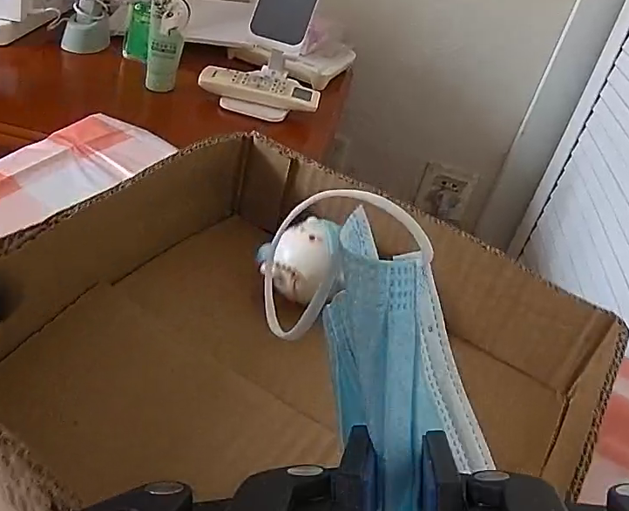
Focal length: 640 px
<question>Could you check if the point at [213, 71] is closer to the camera than 290 mm? Reply YES or NO.</question>
<answer>NO</answer>
<question>how far away is the point at [214, 235] from the camera in this shot</question>
<answer>Its depth is about 405 mm.</answer>
<question>What's the distance from my viewpoint to the point at [82, 25]?</question>
<answer>It's roughly 738 mm from the lens.</answer>
<question>Which is nearer in depth, the point at [34, 398] or the point at [144, 76]?</question>
<answer>That's the point at [34, 398].</answer>
<question>Find which of the point at [361, 127] and the point at [225, 419] lies farther from the camera.</question>
<answer>Probably the point at [361, 127].</answer>
